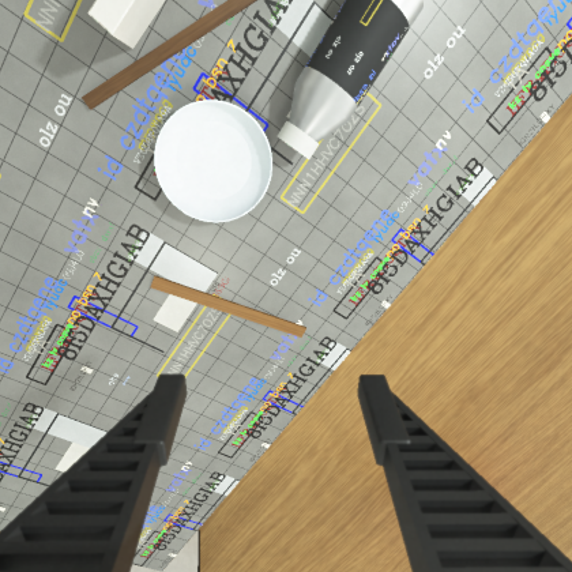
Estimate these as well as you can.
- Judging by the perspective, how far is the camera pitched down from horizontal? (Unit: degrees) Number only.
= 64
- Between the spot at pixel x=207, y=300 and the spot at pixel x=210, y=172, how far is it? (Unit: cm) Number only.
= 11.5
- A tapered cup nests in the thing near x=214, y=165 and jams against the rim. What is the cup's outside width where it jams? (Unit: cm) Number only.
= 8.7
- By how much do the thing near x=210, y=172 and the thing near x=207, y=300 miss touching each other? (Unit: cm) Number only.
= 7.0
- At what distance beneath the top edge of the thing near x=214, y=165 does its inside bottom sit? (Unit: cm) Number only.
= 1.7
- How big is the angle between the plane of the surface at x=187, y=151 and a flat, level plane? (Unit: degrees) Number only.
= 0
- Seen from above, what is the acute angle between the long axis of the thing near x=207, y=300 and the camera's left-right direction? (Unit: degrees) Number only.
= 25
